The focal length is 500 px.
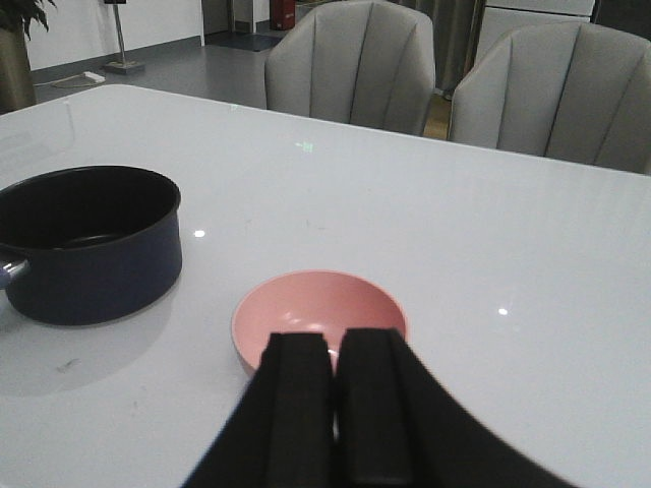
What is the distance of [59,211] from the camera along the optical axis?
0.53 m

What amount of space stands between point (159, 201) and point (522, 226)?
44.5 centimetres

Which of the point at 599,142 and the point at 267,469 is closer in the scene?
the point at 267,469

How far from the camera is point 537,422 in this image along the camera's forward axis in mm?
379

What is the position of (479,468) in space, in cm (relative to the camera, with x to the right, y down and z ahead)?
(2.1, 3.2, 6.8)

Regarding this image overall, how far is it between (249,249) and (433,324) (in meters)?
0.22

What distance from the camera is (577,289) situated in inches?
20.91

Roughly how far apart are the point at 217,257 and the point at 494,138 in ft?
3.03

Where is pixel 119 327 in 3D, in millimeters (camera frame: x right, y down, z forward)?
(-181, 85, 449)

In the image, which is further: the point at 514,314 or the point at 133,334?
the point at 514,314

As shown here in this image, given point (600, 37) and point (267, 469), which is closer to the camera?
point (267, 469)

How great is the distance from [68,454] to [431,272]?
36.9 centimetres

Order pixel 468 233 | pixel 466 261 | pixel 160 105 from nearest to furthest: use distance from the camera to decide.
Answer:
pixel 466 261 → pixel 468 233 → pixel 160 105

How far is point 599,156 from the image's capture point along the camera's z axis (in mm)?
1169

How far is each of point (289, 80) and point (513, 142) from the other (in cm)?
61.5

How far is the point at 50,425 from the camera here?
0.36 meters

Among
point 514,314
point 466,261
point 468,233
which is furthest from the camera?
point 468,233

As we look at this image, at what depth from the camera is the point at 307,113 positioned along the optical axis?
56.89 inches

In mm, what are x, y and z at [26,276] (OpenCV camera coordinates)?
(-239, 36, 409)

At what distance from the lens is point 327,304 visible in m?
0.44

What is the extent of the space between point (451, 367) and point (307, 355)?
35.3 centimetres

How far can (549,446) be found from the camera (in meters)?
0.36

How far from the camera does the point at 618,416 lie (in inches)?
15.28
